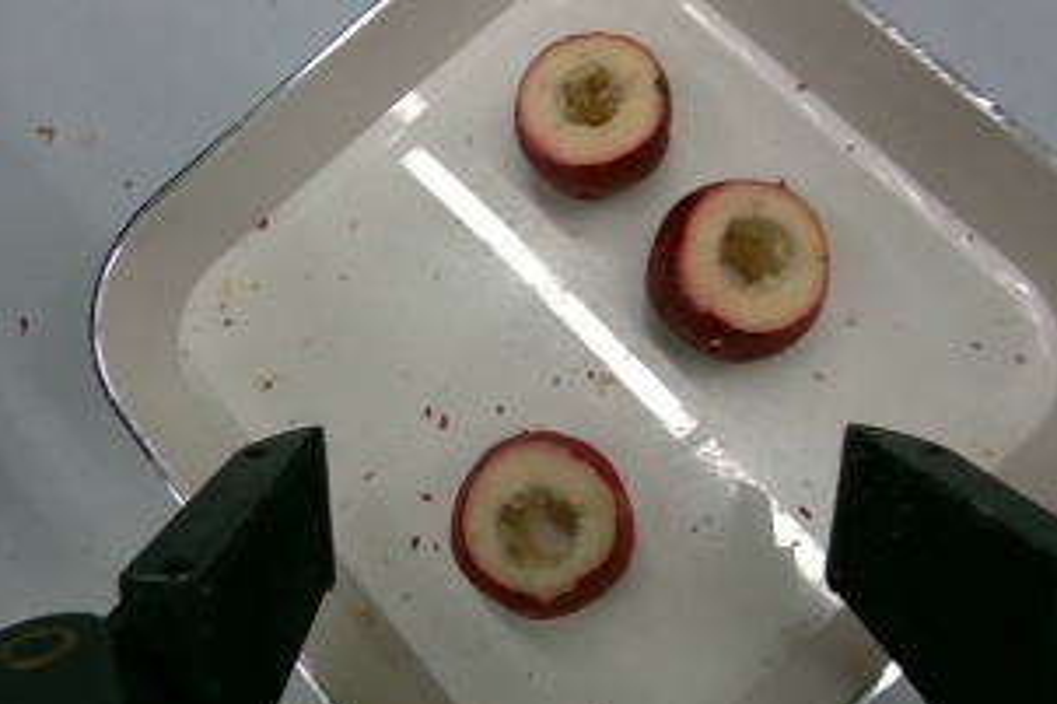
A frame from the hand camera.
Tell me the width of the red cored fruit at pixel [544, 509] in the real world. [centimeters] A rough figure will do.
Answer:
Around 3 centimeters.
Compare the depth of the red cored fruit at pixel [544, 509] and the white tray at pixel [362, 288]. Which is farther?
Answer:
The white tray.
